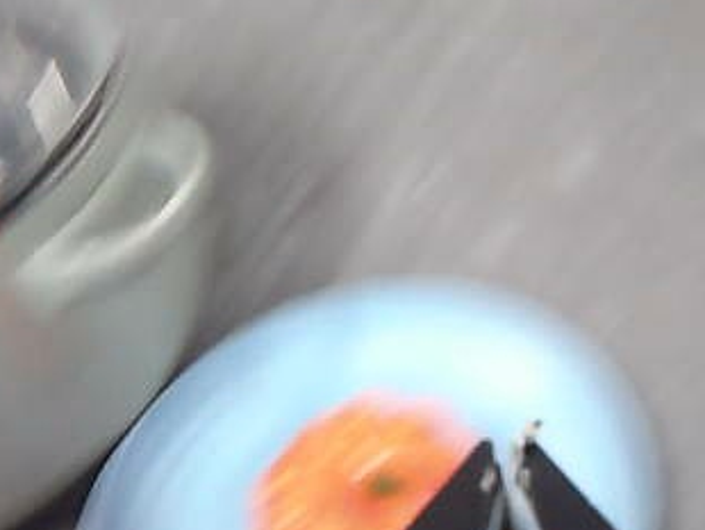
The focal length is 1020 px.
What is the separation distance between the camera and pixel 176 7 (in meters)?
0.681

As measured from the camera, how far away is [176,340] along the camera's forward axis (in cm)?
42.6

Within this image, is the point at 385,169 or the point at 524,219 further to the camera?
the point at 385,169

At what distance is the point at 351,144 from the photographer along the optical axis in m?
0.560

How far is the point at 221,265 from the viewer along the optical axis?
0.508m

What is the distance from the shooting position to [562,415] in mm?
403

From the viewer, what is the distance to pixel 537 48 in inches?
23.58

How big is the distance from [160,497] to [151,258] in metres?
0.109

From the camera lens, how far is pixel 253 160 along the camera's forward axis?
22.12 inches

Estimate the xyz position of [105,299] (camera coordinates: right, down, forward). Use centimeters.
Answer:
(-8.4, 1.2, 37.2)

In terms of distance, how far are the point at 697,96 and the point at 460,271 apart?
0.181 meters

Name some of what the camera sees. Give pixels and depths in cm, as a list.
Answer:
- plate (173, 524): 40.5 cm
- pumpkin (358, 503): 33.6 cm

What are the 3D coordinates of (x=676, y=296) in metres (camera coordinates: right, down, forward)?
(0.146, 0.014, 0.449)

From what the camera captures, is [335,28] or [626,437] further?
[335,28]

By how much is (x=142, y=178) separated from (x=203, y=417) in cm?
10.5

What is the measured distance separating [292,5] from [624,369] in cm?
35.3

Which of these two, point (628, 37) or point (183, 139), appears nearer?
point (183, 139)

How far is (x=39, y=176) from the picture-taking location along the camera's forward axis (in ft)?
1.139
